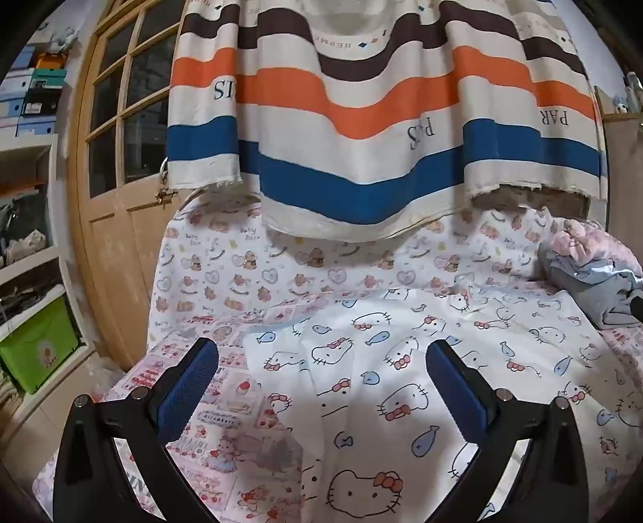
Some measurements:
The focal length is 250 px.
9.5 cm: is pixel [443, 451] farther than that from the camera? Yes.
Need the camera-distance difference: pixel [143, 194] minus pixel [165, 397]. ~55 cm.
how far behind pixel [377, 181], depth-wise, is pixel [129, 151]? ~26 cm.
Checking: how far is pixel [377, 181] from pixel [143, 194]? ~71 cm.
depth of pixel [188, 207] ~49 cm.
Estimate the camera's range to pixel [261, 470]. ~13 cm.
